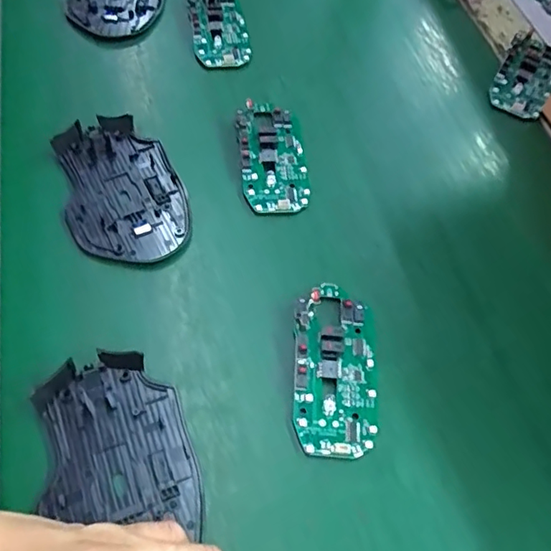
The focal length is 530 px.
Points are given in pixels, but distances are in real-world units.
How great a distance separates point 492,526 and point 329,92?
1.036ft

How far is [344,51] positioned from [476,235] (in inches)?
7.67

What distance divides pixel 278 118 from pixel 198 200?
8.9cm

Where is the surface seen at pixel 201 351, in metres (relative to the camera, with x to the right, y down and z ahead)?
(-0.042, 0.043, 0.300)

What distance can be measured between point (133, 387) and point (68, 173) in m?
0.15

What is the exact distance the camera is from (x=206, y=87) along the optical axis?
0.40 meters

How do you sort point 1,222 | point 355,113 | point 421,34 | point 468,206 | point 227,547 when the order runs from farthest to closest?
point 421,34 → point 355,113 → point 468,206 → point 1,222 → point 227,547

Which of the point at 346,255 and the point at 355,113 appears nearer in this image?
the point at 346,255

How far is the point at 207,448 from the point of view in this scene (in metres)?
0.27

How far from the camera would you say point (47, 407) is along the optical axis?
10.52 inches

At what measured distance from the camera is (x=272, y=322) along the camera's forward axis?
0.31 metres

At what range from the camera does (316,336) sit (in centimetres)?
30.3

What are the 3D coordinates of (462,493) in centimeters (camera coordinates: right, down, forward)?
(9.6, 11.2, 27.8)

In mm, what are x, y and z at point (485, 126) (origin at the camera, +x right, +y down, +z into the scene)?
(160, -114, 414)

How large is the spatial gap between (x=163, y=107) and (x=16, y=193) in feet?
0.41

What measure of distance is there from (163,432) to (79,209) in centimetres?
15.2

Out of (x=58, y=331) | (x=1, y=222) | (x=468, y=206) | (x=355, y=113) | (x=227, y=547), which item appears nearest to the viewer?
(x=227, y=547)

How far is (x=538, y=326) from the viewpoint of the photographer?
330mm

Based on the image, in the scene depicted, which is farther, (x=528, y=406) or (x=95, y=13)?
(x=95, y=13)

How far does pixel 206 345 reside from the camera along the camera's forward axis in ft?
0.99

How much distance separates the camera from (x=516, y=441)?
29.7cm

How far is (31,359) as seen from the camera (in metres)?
0.28

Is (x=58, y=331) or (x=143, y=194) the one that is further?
(x=143, y=194)
